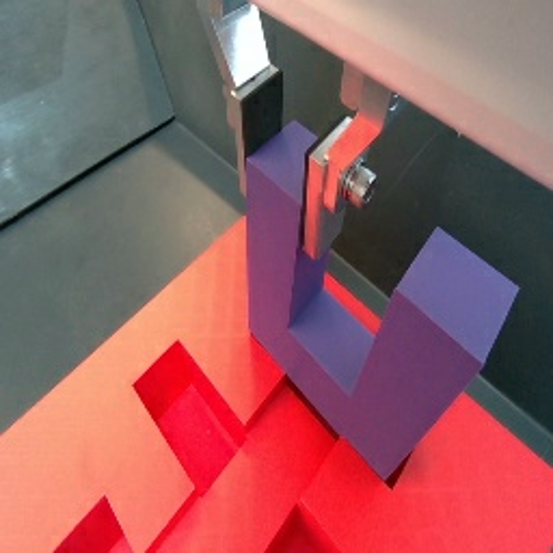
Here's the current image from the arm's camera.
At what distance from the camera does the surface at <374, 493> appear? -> about 16.8 cm
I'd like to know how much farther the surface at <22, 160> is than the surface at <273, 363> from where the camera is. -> about 14.5 cm
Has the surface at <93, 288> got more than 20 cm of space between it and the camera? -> yes
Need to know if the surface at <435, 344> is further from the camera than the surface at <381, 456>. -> no
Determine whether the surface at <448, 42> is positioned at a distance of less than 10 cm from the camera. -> yes
